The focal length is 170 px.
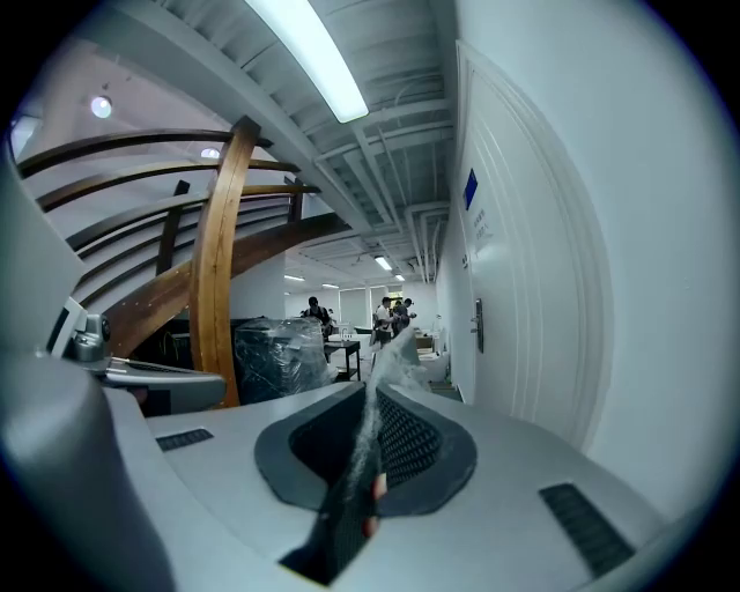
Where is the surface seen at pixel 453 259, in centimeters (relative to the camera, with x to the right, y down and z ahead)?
(96.8, -45.7, 193.2)

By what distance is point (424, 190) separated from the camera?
1818 mm

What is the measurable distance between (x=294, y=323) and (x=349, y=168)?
5.281ft

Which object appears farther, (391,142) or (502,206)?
(391,142)

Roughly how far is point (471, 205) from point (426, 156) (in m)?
0.88

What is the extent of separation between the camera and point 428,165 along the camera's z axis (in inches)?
57.05

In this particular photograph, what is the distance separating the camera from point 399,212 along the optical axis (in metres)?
2.24

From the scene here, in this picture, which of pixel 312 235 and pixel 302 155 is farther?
pixel 312 235

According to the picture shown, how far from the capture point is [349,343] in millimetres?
2965

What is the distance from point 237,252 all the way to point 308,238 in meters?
0.74

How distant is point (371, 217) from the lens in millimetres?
2458

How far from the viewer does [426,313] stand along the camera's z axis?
456.4cm

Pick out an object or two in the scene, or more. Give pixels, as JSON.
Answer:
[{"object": "thin white fabric dust bag", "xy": [389, 353]}]

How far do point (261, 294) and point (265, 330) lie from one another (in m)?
1.50

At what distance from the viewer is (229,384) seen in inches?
24.08

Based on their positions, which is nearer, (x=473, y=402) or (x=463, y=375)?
(x=473, y=402)

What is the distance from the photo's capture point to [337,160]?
4.668 ft

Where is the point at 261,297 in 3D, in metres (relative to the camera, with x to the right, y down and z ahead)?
(-1.593, -0.007, 2.298)
